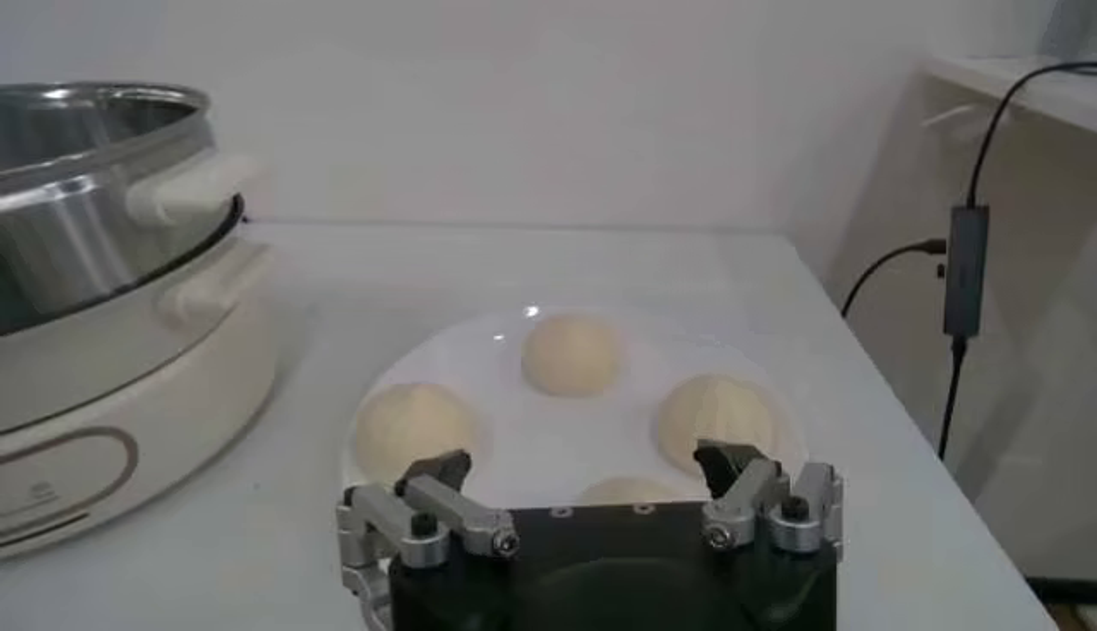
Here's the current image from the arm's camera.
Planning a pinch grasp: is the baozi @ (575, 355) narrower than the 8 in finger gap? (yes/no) Yes.
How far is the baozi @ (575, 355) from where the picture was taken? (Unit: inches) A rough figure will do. Somewhere near 19 in.
